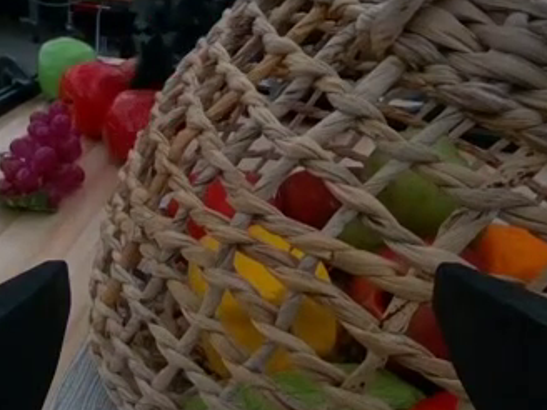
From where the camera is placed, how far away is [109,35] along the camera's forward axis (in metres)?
2.542

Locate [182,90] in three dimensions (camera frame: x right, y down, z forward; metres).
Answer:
(-0.035, -0.043, 0.200)

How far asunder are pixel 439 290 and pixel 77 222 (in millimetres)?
355

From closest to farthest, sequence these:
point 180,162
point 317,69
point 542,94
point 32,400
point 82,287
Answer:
point 32,400 < point 542,94 < point 317,69 < point 180,162 < point 82,287

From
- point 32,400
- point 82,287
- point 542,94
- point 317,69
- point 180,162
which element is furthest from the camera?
point 82,287

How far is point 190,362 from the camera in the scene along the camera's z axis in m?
0.179

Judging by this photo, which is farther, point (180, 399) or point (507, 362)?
point (180, 399)

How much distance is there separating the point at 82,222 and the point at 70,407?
185 millimetres

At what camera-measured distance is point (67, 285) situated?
10.3 centimetres

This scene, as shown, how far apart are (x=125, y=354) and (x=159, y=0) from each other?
34.1 centimetres

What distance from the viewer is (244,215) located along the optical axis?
15.3 cm

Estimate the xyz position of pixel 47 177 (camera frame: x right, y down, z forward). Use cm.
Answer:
(-18.5, -2.2, 42.3)

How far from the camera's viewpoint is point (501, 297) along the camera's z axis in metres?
0.093

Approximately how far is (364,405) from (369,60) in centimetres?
9.2

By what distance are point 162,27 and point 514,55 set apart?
403mm

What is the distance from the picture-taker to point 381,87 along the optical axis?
0.473ft

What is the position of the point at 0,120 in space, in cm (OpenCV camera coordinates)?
(-30.9, -9.5, 57.9)

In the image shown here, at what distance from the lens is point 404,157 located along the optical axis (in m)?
0.137

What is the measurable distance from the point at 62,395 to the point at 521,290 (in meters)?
0.238

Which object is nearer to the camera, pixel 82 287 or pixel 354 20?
pixel 354 20

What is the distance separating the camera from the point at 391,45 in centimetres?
14.5

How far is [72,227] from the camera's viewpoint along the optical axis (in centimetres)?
40.6
